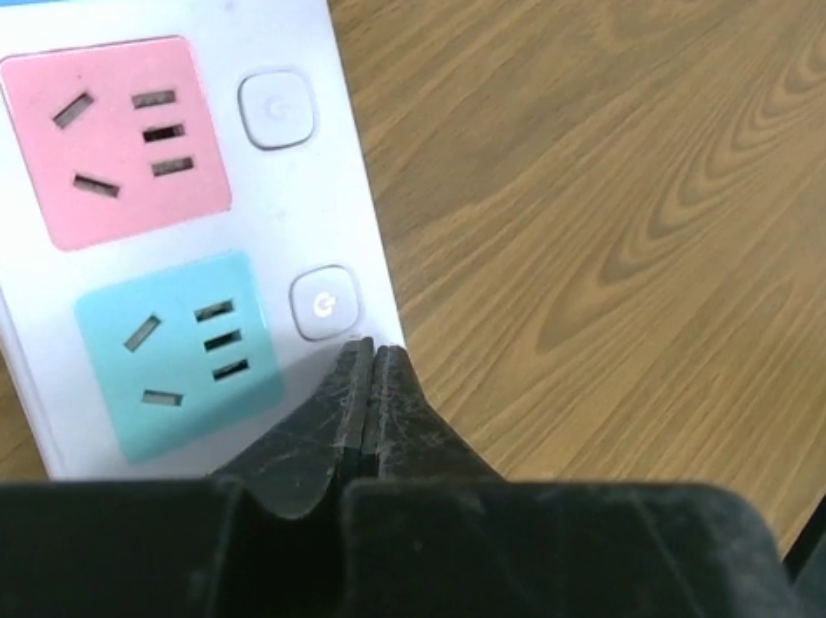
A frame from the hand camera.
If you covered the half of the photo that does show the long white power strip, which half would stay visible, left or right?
right
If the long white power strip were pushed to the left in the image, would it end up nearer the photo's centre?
no
